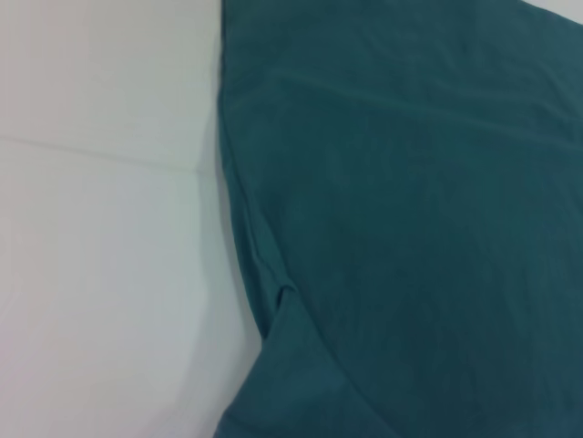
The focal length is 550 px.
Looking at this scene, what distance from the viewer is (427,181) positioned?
1.132 ft

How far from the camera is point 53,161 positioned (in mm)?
270

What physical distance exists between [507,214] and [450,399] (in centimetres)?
14.3

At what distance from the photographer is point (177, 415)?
21.4 centimetres

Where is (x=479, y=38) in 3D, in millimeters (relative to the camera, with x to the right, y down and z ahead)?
(170, -161, 492)

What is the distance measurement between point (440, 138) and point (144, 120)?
7.73 inches

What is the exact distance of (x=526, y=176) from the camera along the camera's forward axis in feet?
1.252

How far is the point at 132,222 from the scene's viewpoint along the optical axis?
26.3cm

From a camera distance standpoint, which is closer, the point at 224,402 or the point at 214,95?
the point at 224,402

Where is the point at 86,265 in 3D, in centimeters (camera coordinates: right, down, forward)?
(-8.6, 1.9, 24.2)

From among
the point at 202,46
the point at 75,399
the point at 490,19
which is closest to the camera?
the point at 75,399

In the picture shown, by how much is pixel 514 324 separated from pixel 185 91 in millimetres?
226

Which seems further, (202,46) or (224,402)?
(202,46)

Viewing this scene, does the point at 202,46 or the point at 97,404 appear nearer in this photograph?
the point at 97,404

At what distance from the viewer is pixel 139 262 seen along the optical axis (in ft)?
0.824

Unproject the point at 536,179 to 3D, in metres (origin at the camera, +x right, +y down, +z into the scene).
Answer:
(0.172, -0.029, 0.384)

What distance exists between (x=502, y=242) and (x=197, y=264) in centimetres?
18.4

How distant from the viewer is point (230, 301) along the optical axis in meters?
0.252

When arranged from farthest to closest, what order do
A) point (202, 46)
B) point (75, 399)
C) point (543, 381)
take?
point (202, 46)
point (543, 381)
point (75, 399)

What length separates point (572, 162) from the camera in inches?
16.22

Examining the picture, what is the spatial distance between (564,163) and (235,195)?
259mm

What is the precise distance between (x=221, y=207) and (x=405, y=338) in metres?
0.112

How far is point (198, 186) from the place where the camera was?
0.289 metres
